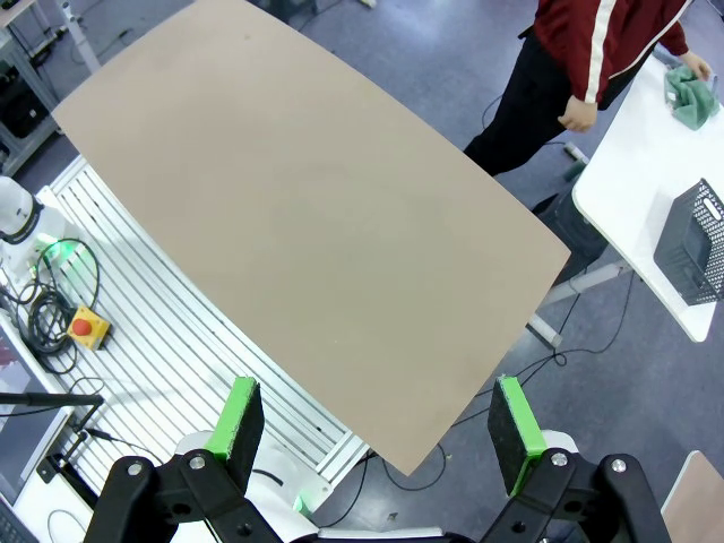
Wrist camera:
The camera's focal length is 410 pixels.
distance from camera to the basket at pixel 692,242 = 93.6 cm
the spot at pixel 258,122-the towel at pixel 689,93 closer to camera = The spot at pixel 258,122
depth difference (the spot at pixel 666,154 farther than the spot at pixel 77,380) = 24.1 cm
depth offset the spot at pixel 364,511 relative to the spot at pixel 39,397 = 99.1 cm
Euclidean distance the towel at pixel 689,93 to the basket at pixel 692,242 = 60.2 cm
